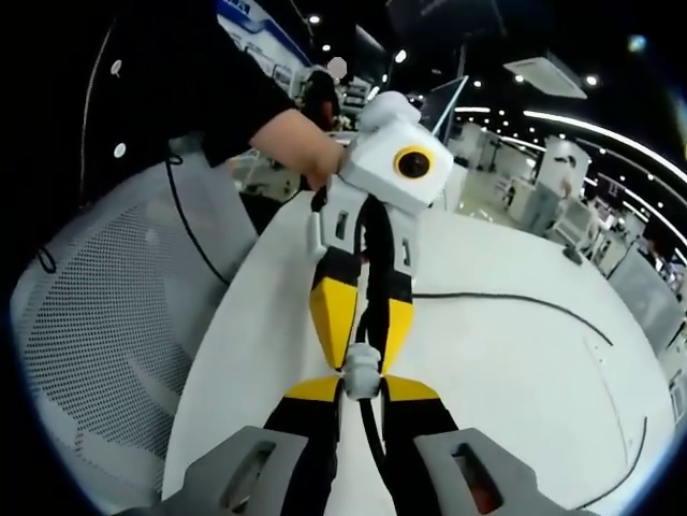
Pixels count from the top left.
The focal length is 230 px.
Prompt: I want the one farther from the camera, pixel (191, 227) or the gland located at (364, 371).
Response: pixel (191, 227)

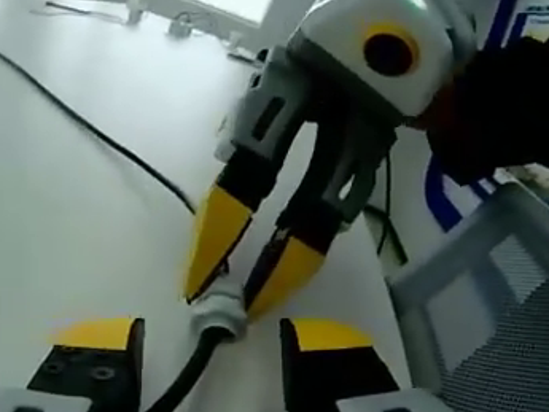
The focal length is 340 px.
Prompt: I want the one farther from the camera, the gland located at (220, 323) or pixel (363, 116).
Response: pixel (363, 116)

